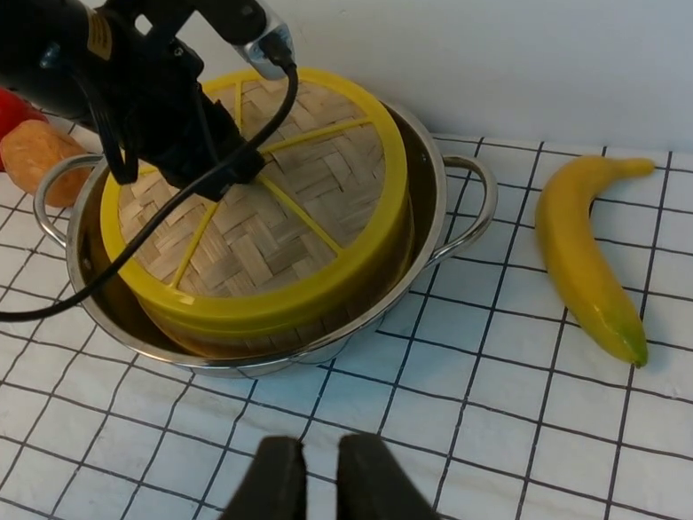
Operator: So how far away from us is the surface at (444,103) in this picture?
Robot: 68.1 cm
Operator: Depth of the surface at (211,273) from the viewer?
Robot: 53.1 cm
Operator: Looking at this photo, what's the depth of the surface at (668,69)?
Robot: 59.8 cm
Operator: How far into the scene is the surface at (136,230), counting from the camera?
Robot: 56.4 cm
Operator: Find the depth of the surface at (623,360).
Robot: 53.9 cm
